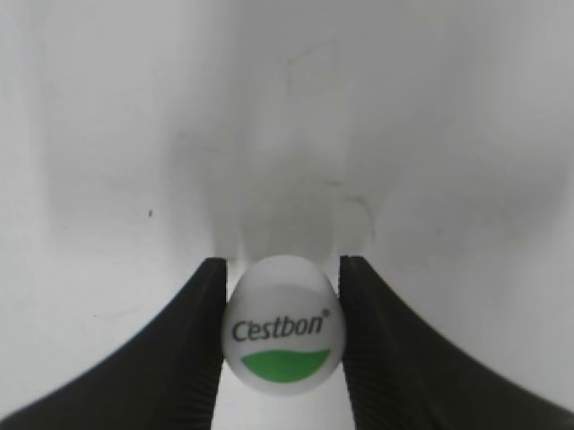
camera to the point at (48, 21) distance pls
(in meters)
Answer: 0.097 meters.
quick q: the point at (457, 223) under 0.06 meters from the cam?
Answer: No.
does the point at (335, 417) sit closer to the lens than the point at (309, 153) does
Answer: No.
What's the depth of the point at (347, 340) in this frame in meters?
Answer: 0.106 meters.
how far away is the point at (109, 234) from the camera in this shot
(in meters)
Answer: 0.115 meters.
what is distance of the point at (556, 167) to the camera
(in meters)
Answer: 0.110 meters.
